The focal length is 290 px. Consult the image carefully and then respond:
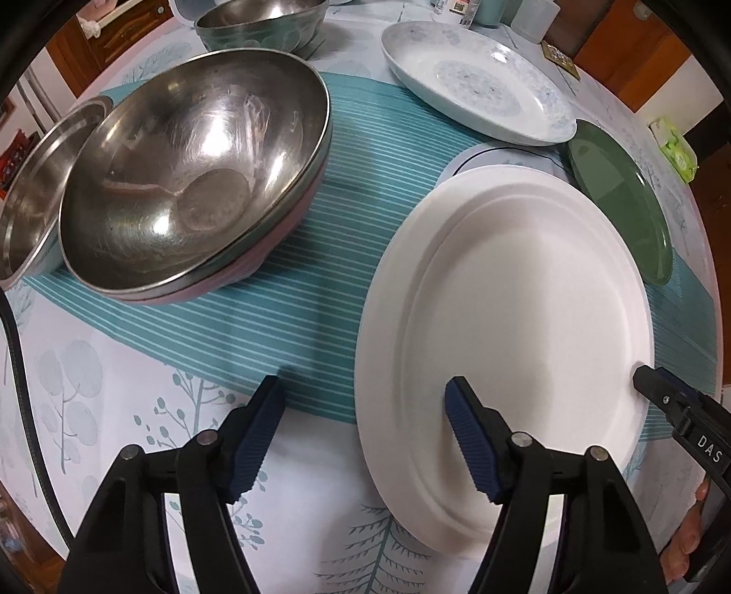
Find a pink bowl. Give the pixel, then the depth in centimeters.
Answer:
(251, 252), 8.6 centimeters

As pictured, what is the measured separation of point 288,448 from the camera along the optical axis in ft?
0.401

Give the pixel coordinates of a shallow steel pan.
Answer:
(40, 187)

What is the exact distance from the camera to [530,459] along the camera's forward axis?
61mm

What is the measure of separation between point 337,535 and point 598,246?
0.245 meters

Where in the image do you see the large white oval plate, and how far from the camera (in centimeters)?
[512,328], 14.5 centimeters

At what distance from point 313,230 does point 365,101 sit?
4.58 inches

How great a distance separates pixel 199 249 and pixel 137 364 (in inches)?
3.15

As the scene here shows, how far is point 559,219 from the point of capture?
15.2cm

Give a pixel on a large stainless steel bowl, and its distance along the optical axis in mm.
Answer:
[194, 163], 116 mm

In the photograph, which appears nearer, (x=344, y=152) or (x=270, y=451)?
(x=270, y=451)

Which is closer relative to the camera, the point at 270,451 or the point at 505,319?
the point at 270,451

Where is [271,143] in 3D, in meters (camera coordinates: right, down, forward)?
(-0.041, -0.068, 0.109)

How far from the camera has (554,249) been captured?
15.8 cm

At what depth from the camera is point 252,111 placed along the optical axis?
0.106 m

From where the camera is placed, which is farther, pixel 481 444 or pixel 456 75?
pixel 456 75

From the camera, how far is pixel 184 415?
11.9 centimetres

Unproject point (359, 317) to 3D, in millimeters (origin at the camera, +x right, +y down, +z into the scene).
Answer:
(-3, 10, 141)

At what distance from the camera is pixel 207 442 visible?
2.66 inches

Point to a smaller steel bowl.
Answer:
(260,16)

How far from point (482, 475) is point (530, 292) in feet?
0.383

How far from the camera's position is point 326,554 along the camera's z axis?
10.8 centimetres

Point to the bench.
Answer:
[106, 392]
